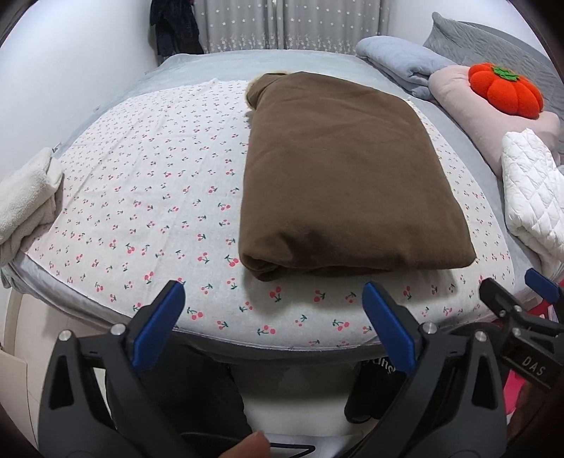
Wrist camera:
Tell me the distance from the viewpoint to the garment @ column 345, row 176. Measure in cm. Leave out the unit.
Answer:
17.9
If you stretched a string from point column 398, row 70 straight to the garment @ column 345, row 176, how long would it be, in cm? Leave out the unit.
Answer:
85.1
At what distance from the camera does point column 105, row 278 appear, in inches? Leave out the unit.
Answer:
8.6
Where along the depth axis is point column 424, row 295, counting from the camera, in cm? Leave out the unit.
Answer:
20.1
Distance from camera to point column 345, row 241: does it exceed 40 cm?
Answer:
No.
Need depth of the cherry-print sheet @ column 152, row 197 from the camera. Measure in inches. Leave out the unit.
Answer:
11.8
